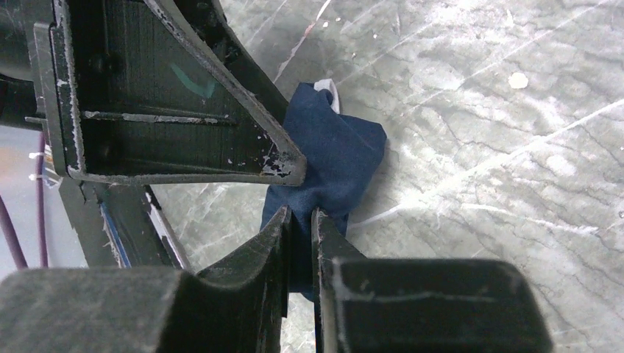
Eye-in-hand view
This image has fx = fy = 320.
If I wanted my jaws lined up with the navy blue underwear at pixel (x=335, y=151), how far would I slide sideways, in centimeters?
-> 1.4 centimeters right.
In the approach direction, what's the distance between the fingertips and the navy blue underwear at pixel (x=335, y=151)?
Options: 1.1 centimeters | 2.1 centimeters | 8.3 centimeters | 4.2 centimeters
-> 2.1 centimeters
